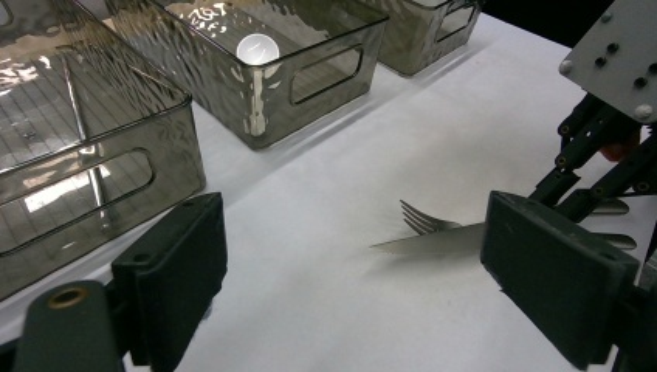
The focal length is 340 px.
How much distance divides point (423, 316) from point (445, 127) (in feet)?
0.628

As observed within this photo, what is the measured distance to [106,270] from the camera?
19.7cm

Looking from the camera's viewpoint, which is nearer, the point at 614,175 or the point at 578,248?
the point at 578,248

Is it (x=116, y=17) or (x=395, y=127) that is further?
(x=116, y=17)

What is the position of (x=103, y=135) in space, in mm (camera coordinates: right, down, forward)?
(-110, -25, 163)

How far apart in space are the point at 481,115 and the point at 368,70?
128 mm

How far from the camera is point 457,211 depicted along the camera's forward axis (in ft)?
0.847

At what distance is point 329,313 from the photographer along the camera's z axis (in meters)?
0.196

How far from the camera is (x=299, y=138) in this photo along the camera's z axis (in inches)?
11.48

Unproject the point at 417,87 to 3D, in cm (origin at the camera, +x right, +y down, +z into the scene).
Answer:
(9.7, -10.7, 36.5)

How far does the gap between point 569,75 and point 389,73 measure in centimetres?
22.0

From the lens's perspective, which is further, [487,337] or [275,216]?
[275,216]

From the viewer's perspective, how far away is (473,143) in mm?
315

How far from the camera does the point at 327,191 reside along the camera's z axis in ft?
0.842

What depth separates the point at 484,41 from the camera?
1.522ft

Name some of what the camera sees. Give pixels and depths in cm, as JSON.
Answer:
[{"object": "fork tines", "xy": [422, 222], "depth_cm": 24.2}]

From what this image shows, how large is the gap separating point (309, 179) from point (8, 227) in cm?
19.4

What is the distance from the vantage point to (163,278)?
0.063 m
